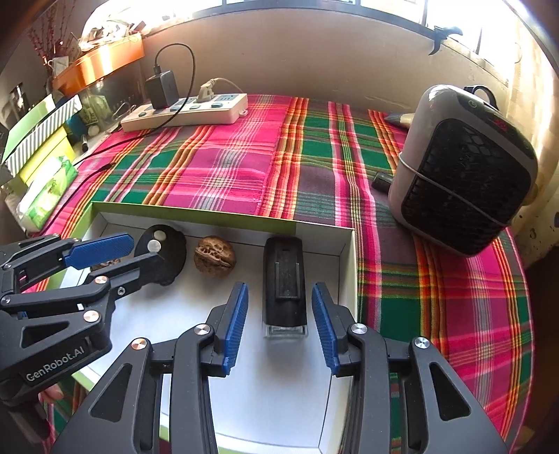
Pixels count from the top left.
Checking the spot at pixel (271, 185) against the spot at pixel (236, 303), the farther from the camera turns out to be the spot at pixel (271, 185).
The camera is separated from the spot at pixel (397, 280) by 6 inches.
The z-distance from the camera to the spot at pixel (416, 212) is 6 inches.
The estimated distance from the spot at pixel (313, 234) to the spot at pixel (397, 280) is 3 inches.
